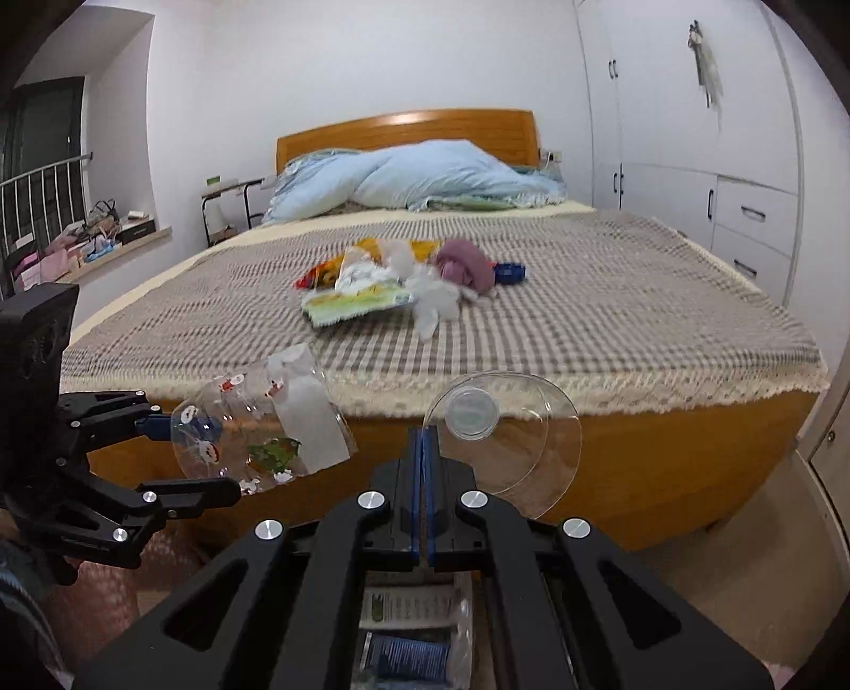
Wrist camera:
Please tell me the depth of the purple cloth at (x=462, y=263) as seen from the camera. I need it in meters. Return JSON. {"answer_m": 0.363}
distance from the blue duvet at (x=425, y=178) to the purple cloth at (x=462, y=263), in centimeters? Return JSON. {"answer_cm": 100.8}
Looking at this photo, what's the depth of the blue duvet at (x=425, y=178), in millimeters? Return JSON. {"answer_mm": 1179}
